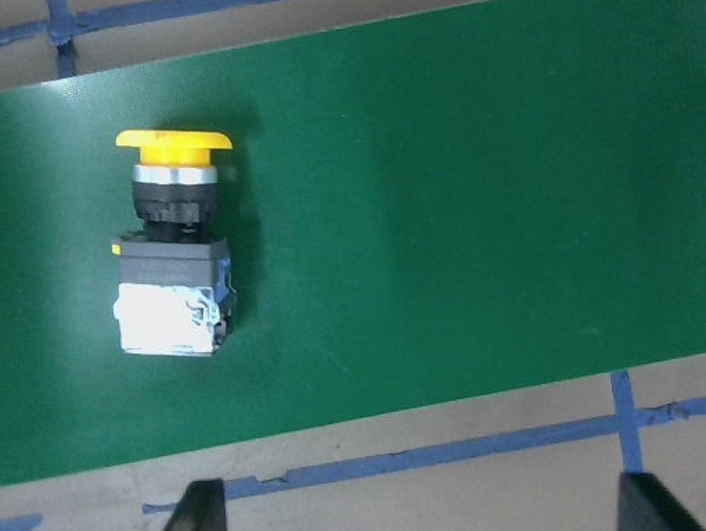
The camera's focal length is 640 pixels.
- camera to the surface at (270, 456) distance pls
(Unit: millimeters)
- About 332 mm
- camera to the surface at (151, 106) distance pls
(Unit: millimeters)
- About 248 mm
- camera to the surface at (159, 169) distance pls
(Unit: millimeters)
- About 232 mm
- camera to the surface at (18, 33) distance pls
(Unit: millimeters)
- About 314 mm
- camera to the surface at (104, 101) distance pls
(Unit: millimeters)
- About 248 mm
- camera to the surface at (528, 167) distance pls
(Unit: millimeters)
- About 248 mm
